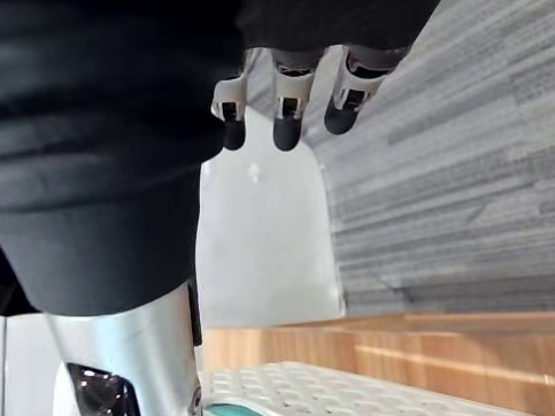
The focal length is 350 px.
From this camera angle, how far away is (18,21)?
3.9 centimetres

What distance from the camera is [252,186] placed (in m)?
0.644

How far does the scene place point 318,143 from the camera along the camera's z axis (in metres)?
0.867

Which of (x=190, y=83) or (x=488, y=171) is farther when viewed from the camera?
(x=488, y=171)

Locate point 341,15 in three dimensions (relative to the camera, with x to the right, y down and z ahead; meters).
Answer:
(0.012, -0.037, 0.071)

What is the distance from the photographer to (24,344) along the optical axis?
0.344 m

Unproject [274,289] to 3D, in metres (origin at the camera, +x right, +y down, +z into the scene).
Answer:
(-0.007, 0.142, 0.611)

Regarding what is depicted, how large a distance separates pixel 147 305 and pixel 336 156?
791 mm

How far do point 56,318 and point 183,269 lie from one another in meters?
0.026

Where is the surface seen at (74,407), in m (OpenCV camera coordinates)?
(-0.083, 0.082, 0.131)

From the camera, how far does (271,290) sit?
607mm

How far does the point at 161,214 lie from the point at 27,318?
1.338 feet

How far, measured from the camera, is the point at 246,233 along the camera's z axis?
598 mm

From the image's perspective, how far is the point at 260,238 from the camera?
2.036ft

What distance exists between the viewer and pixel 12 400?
0.326 metres

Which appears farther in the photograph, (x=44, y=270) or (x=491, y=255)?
(x=491, y=255)

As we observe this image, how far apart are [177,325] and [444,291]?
0.643 meters

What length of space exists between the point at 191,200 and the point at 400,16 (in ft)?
0.186

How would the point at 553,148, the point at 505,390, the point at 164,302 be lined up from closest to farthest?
the point at 164,302 < the point at 505,390 < the point at 553,148

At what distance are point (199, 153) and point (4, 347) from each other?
0.425 meters

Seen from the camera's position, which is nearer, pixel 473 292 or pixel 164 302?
pixel 164 302

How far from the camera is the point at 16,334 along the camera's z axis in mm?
344

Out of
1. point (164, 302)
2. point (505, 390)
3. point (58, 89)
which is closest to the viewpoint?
point (58, 89)
